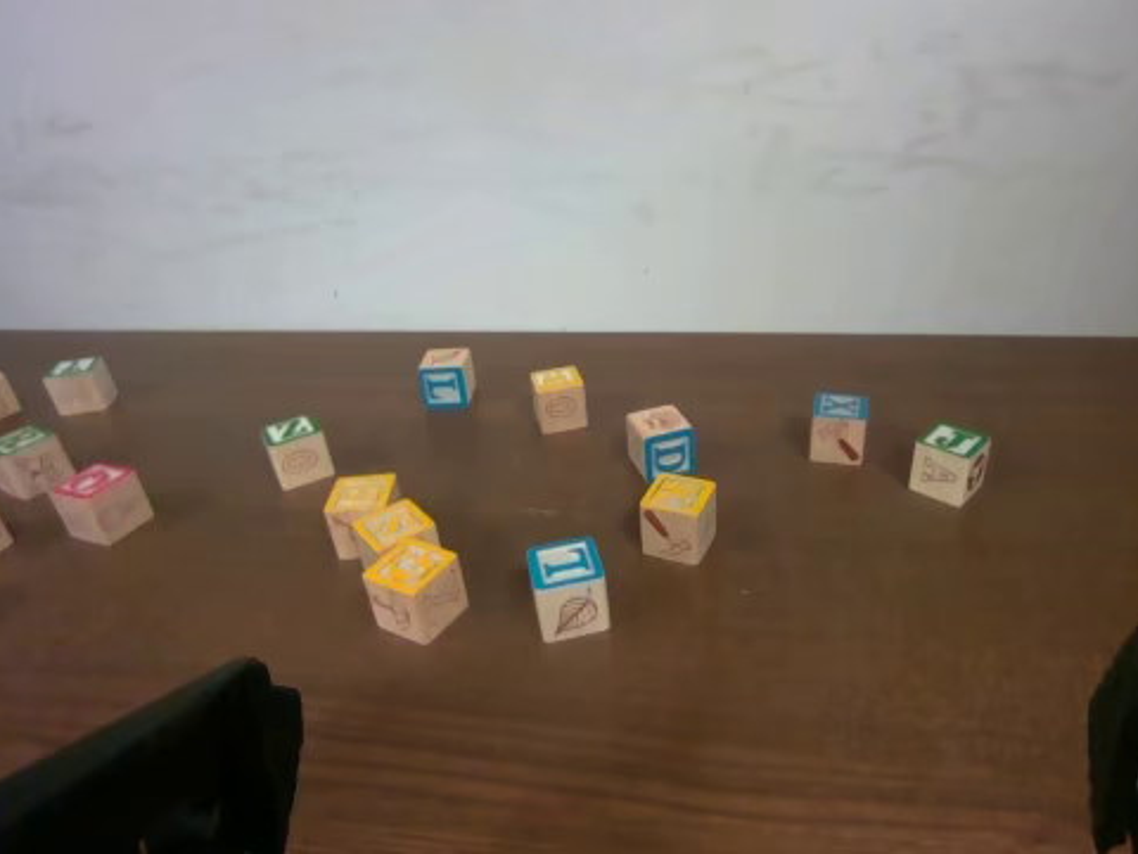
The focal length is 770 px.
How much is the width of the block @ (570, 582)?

3.1 centimetres.

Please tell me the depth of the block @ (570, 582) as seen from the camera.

32.5 centimetres.

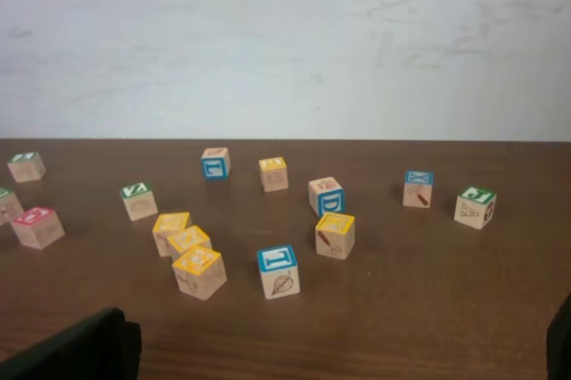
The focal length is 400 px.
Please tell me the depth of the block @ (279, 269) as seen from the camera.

32.5 centimetres.

